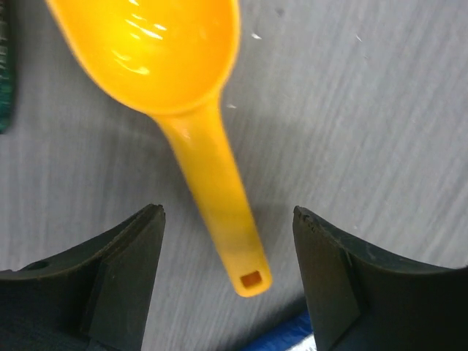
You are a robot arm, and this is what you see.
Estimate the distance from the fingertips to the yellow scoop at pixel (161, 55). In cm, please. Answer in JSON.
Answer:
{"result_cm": 8.1}
